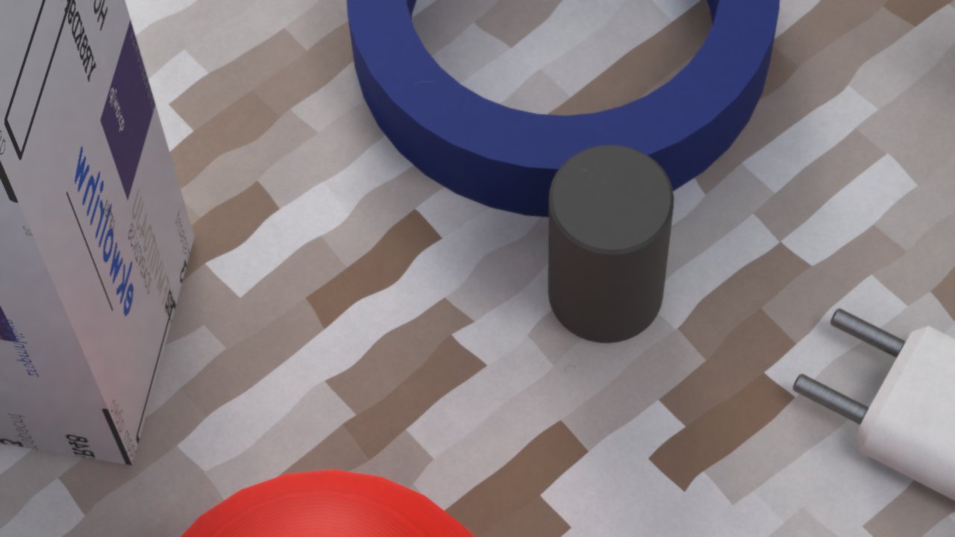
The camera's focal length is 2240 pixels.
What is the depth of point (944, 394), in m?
0.499
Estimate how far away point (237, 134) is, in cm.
55.0
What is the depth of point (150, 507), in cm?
50.7
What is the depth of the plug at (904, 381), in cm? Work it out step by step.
Actual size ≈ 3.3 cm
Edge pixels: (867, 455), (932, 328)
Apparent size = √((932 − 867)² + (455 − 328)²) = 143 px
Depth = focal length × actual size ÷ apparent size = 2240 × 3.3 ÷ 143 = 51.7 cm
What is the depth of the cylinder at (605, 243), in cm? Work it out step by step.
Actual size ≈ 2.6 cm
Edge pixels: (548, 242), (668, 245)
Apparent size = √((668 − 548)² + (245 − 242)²) = 120 px
Depth = focal length × actual size ÷ apparent size = 2240 × 2.6 ÷ 120 = 48.5 cm
